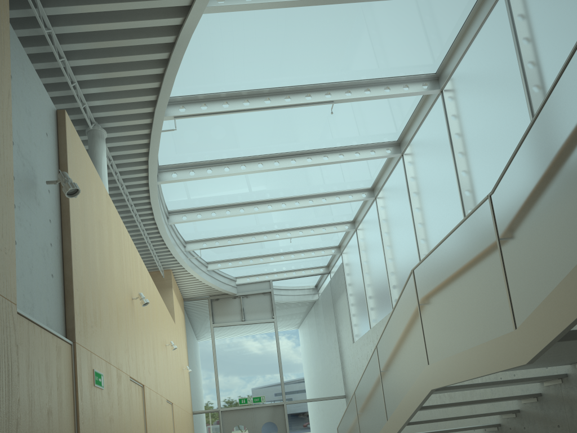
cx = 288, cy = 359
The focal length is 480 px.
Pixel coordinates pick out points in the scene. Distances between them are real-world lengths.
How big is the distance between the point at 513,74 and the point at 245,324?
10.5 m

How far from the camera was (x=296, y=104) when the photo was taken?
22.5 feet

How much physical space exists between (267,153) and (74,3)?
4.30 metres

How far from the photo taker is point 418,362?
502cm

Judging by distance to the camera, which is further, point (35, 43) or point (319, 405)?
point (319, 405)

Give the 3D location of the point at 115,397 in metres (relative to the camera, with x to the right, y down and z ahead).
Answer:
(-1.79, 0.39, 4.94)

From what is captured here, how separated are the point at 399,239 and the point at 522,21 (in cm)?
435

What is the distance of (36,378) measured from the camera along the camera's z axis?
120 inches

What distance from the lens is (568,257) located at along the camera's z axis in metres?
2.72

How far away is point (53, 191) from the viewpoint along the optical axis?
3858 mm

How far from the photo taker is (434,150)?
7.60 m

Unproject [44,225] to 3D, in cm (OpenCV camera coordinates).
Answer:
(-182, -100, 358)

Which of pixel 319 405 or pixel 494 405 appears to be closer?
pixel 494 405

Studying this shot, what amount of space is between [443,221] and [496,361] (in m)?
4.64

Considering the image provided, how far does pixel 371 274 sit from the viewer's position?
11318mm

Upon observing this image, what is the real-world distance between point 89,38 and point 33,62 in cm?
67

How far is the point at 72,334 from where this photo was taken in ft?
12.6

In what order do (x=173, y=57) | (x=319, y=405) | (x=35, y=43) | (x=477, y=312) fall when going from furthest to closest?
(x=319, y=405)
(x=173, y=57)
(x=35, y=43)
(x=477, y=312)

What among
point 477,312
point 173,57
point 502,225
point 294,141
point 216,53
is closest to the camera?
point 502,225

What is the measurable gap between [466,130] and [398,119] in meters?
1.84

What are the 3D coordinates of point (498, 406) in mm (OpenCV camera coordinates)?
(2808, 627, 6403)

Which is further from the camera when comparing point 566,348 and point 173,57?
point 173,57

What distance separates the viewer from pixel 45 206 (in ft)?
11.9
